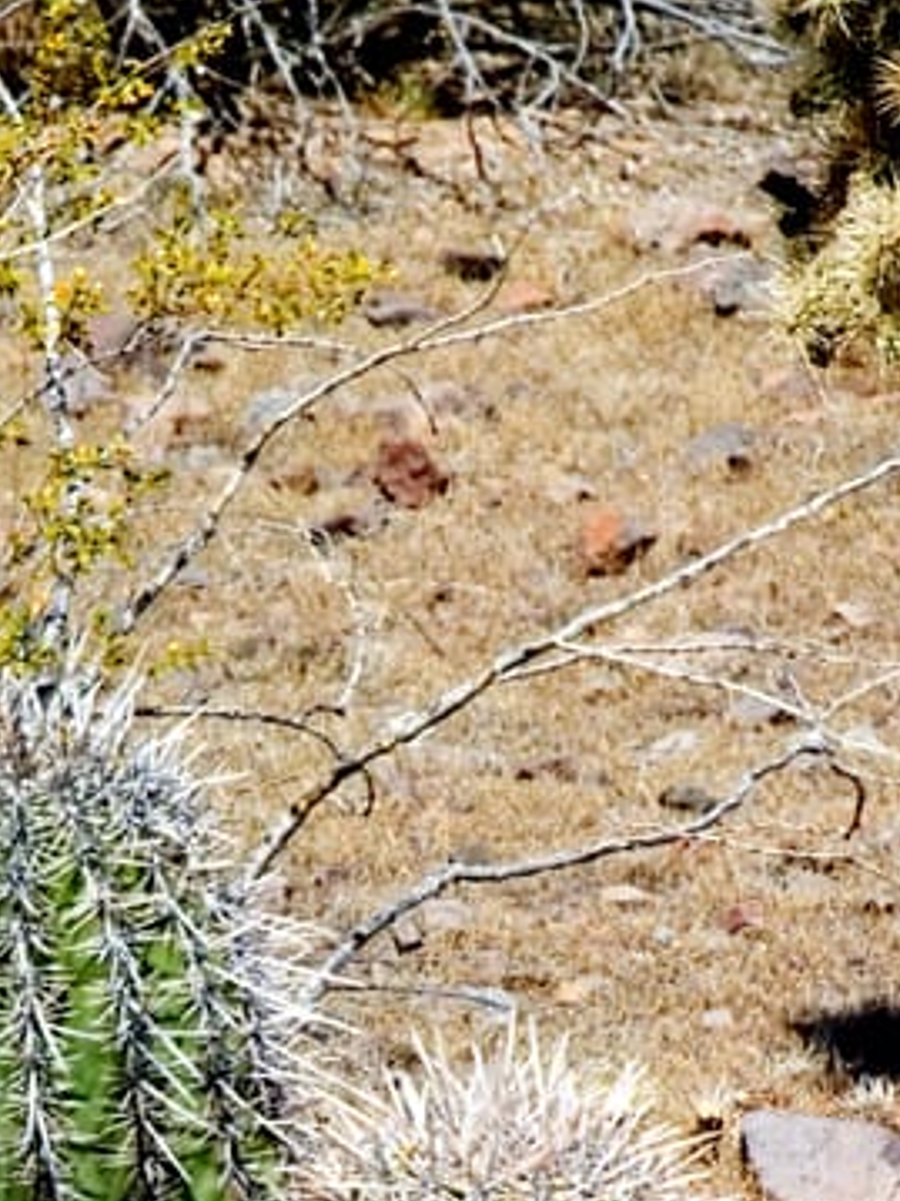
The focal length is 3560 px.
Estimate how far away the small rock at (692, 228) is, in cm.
930.5
